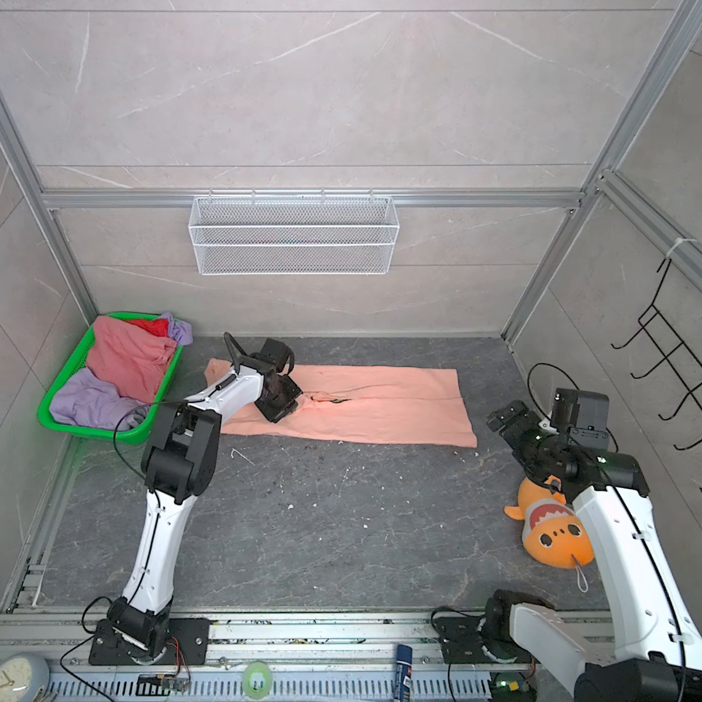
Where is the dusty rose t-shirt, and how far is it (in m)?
(137, 358), 1.060 m
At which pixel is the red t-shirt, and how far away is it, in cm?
(157, 327), 108.2 cm
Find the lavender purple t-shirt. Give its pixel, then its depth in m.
(88, 400), 1.003 m
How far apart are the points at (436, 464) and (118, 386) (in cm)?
78.1
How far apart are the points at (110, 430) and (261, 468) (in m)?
0.35
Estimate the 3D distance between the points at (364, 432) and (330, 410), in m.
0.10
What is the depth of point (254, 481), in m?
0.95
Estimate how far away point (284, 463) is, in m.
0.98
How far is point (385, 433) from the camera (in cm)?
102.1
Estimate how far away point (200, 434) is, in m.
0.60
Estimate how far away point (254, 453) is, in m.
0.99
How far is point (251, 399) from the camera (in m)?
0.77
